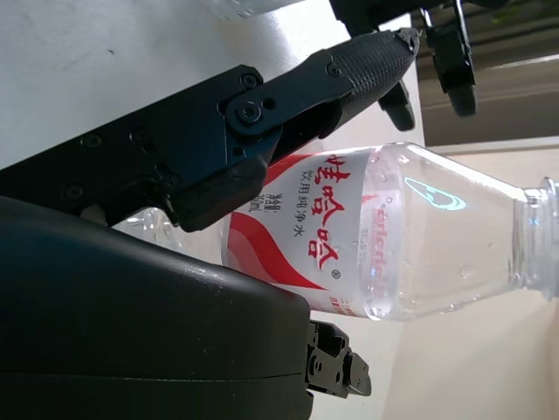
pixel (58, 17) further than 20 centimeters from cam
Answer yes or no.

No

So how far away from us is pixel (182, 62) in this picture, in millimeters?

176 millimeters

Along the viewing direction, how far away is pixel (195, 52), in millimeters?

183 millimeters

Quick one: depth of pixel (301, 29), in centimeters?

28.2 centimeters

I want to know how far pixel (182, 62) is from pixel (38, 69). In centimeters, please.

7.0 centimeters

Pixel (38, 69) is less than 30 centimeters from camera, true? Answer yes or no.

Yes

